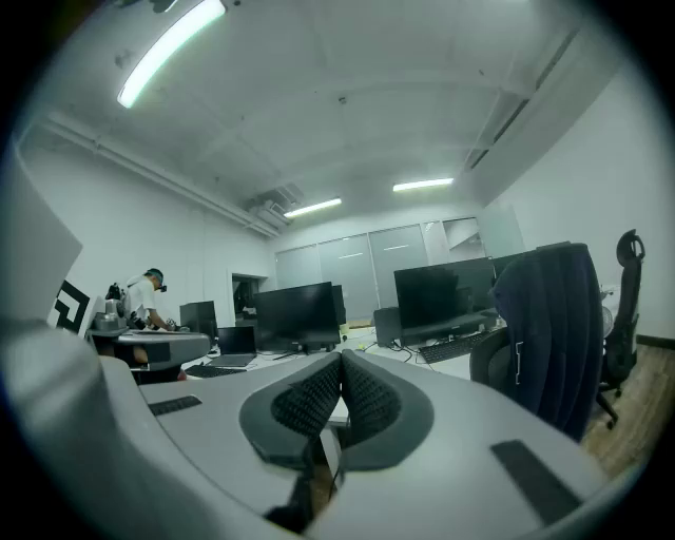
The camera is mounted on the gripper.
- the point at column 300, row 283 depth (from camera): 155 inches
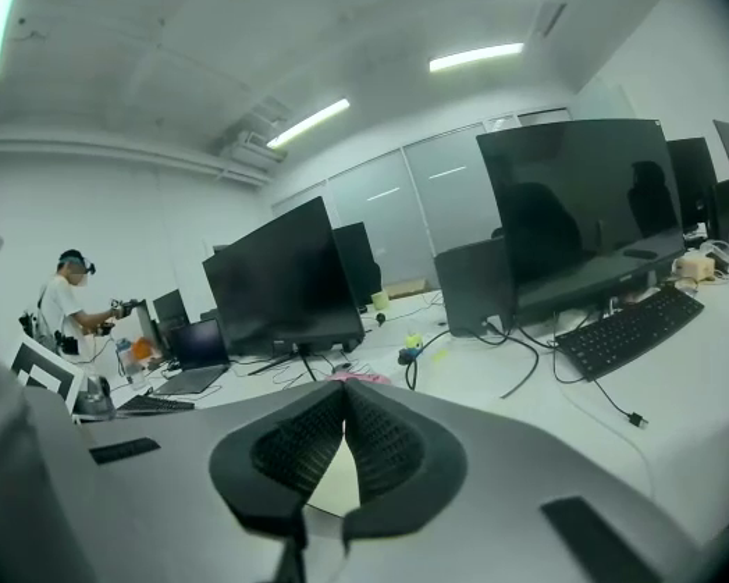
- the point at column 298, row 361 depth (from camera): 29 inches
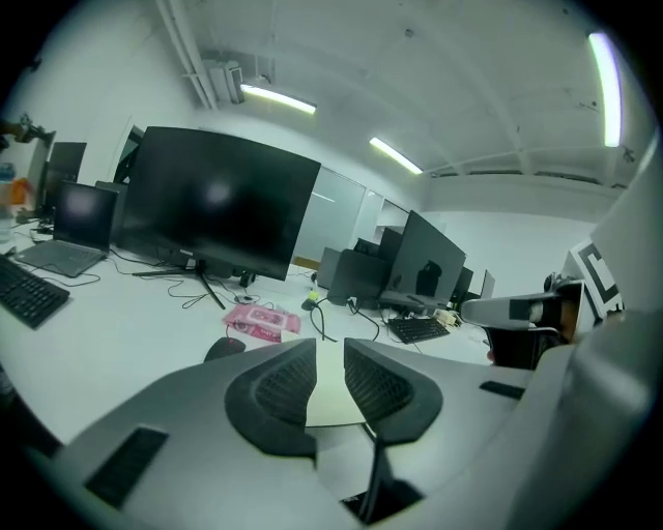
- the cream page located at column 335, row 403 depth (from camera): 9 inches
